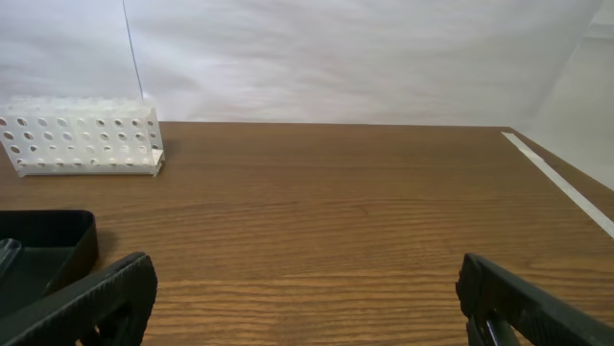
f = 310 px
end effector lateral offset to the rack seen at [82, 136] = left 0.313 meters
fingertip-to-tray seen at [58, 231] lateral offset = left 0.257 meters
